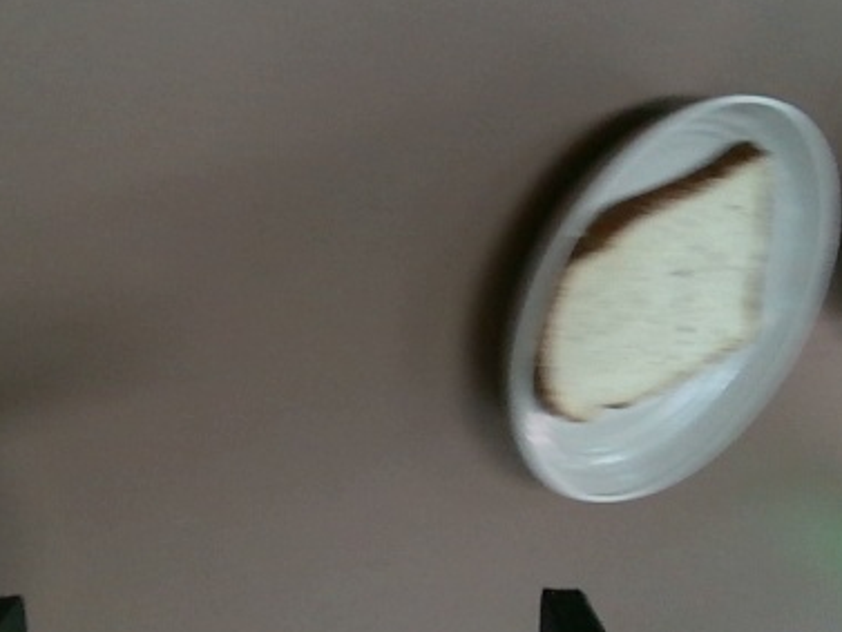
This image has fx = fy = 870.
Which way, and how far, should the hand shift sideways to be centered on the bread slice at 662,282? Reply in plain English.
It comes to 15.9 centimetres to the right.
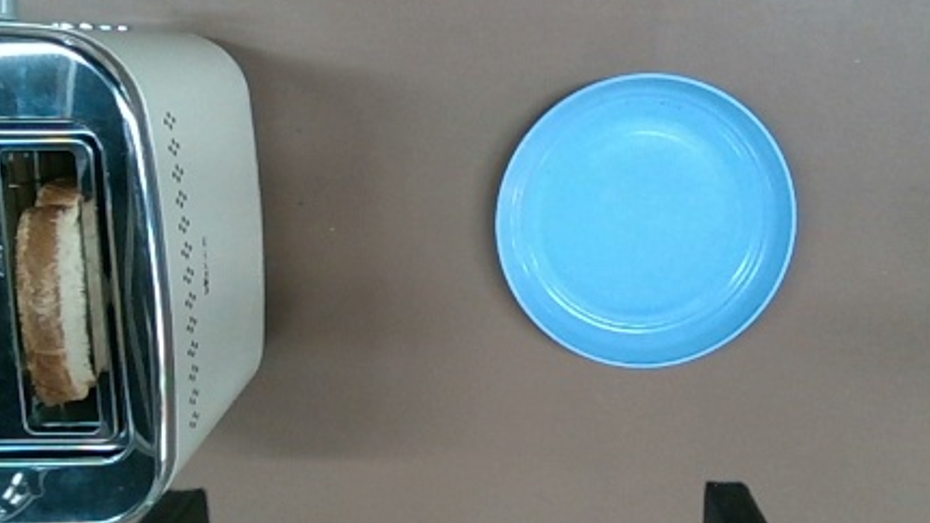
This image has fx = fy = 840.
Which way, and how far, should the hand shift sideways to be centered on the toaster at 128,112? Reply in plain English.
It comes to 16.5 centimetres to the left.
